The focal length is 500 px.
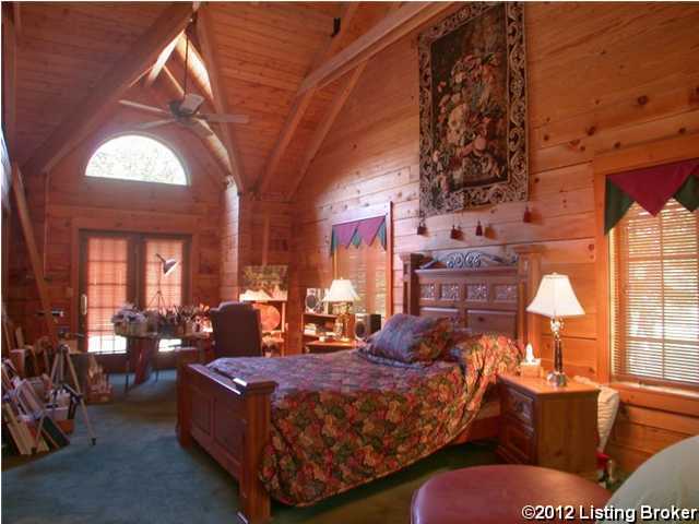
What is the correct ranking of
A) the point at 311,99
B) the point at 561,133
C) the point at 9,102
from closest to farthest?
the point at 561,133 < the point at 9,102 < the point at 311,99

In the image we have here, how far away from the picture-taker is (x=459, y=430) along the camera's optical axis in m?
3.19

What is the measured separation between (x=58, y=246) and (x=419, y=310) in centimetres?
481

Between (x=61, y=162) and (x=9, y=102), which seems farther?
(x=61, y=162)

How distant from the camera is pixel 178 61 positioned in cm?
614

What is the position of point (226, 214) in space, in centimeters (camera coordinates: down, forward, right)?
(-69, 729, -179)

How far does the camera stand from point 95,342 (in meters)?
6.60

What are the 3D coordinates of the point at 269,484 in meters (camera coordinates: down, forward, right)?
(1.10, 2.47, -0.40)

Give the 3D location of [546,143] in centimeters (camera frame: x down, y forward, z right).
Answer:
(-89, 377, 148)

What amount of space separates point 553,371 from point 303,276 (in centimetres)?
421

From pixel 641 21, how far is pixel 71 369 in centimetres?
476

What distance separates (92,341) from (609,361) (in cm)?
608

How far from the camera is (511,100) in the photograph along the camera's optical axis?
13.1 ft

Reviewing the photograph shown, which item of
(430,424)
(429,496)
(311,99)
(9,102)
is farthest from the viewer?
(311,99)

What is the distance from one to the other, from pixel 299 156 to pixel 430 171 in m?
2.57

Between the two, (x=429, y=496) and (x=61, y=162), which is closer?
(x=429, y=496)

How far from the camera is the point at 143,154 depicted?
23.1 ft

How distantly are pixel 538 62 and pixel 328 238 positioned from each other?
336cm

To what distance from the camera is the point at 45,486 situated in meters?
2.95

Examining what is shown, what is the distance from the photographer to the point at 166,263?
7031 mm

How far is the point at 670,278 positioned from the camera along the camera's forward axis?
306 cm

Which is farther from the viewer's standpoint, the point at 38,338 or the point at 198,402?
the point at 38,338

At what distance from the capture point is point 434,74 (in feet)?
15.5
